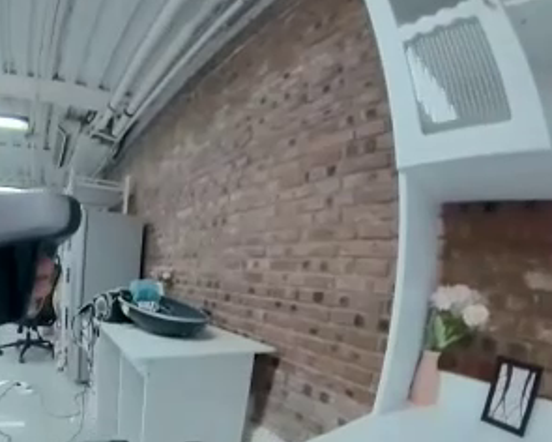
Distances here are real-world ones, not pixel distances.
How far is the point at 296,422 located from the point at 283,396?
0.405ft

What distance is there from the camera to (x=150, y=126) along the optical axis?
285.0 cm

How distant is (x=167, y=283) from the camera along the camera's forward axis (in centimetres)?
201.6

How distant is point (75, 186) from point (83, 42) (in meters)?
1.422

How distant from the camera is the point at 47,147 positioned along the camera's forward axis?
3.679m

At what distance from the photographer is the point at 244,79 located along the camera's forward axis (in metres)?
1.744

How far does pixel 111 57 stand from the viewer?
7.725 feet

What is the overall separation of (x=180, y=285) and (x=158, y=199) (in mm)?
908

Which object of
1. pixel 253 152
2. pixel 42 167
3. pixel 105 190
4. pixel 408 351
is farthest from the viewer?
pixel 42 167

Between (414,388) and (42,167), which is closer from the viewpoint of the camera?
(414,388)

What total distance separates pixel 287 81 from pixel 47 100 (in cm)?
264.7

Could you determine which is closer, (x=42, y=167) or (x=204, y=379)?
(x=204, y=379)

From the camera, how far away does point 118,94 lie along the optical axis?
226.7 centimetres

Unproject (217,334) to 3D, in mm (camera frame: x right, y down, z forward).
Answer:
(-246, 518, 1248)

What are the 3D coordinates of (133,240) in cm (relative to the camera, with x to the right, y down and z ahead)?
(-123.0, 13.2, 233.6)

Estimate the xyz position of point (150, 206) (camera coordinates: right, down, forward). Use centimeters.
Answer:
(-111.4, -16.9, 249.7)

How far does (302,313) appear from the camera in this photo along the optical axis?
45.60 inches

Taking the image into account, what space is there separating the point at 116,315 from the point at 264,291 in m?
0.710

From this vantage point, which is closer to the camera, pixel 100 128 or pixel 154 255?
pixel 154 255

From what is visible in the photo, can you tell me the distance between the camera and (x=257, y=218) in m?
1.462

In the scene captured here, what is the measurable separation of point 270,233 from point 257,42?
1.158 m

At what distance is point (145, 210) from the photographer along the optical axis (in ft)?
8.524

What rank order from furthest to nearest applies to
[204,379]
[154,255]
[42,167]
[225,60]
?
[42,167] → [154,255] → [225,60] → [204,379]
